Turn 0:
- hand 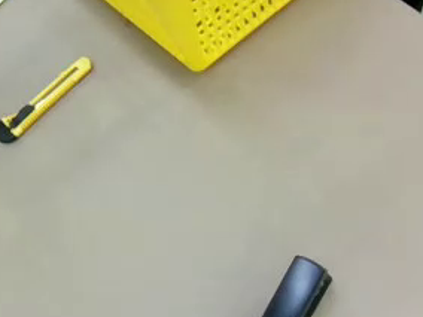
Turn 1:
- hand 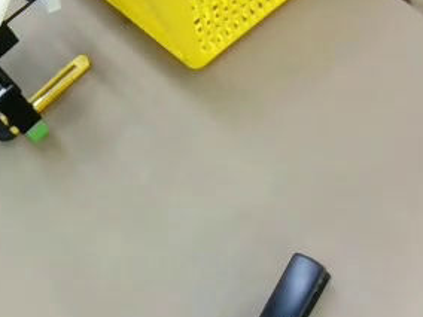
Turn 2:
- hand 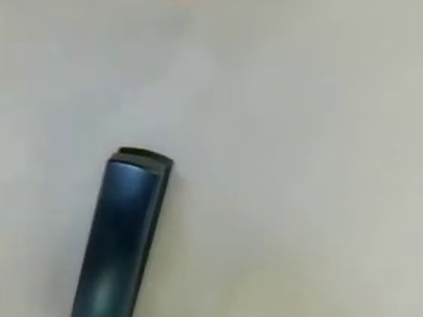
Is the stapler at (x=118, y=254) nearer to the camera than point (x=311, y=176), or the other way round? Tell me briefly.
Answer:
Should be the stapler at (x=118, y=254).
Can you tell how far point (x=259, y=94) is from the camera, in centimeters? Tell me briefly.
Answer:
32 cm.
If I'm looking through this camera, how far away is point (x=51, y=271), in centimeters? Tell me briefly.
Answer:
Point (x=51, y=271) sits about 31 cm away.
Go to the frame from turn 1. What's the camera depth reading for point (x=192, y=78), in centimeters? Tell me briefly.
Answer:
It's about 59 cm away.
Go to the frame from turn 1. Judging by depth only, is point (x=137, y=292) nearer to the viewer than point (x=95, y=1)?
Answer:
yes
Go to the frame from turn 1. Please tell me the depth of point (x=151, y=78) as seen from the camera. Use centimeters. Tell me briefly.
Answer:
Somewhere near 60 cm.
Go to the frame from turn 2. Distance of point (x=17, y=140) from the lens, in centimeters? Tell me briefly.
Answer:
It's 31 cm away.
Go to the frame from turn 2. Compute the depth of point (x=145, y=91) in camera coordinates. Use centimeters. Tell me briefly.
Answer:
About 32 cm.
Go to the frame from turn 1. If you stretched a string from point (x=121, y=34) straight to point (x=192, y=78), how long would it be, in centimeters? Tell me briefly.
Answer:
Best guess: 12 cm.
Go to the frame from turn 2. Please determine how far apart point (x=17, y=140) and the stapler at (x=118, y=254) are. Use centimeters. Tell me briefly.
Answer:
The distance is about 10 cm.
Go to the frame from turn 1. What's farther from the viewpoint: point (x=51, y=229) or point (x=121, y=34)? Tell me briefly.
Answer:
Point (x=121, y=34) is the farther one.
